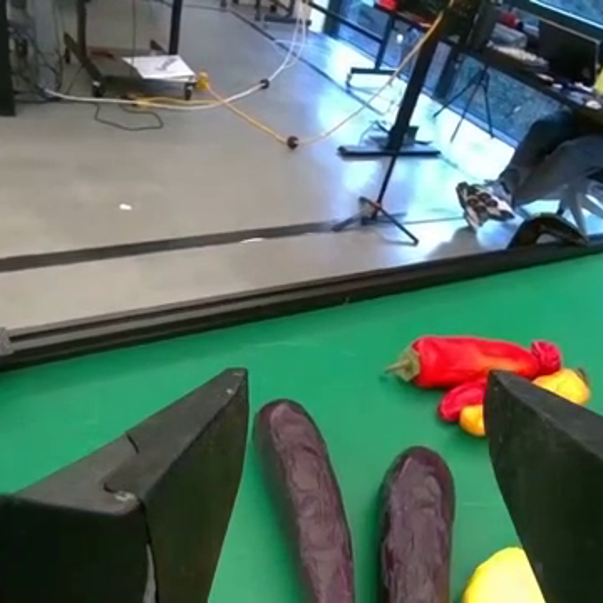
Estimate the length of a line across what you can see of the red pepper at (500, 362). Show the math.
Physical span: about 12.6 cm
Edge pixels: (397, 362), (560, 362)
Apparent span = 560 - 397 = 163 px
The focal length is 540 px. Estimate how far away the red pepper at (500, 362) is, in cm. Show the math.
Distance = focal length * physical span / apparent span = 540 * 12.6 / 163 = 41.7 cm
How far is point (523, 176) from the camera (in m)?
2.32
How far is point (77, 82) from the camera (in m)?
2.65
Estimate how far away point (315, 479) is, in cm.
29.0
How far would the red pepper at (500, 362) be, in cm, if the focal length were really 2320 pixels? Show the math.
Distance = focal length * physical span / apparent span = 2320 * 12.6 / 163 = 179.3 cm
